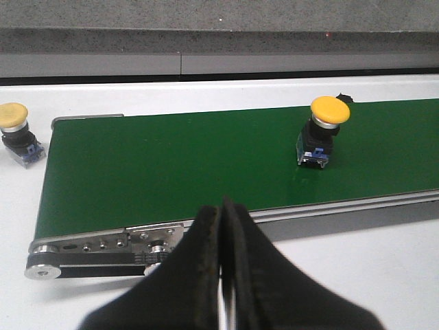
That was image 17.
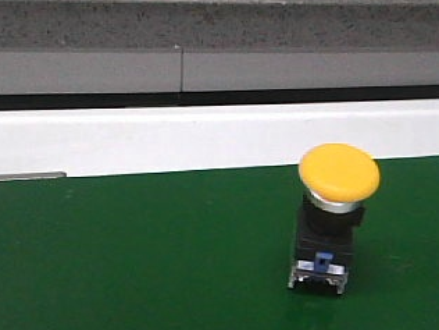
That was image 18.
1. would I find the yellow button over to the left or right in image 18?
right
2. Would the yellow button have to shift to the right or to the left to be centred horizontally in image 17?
left
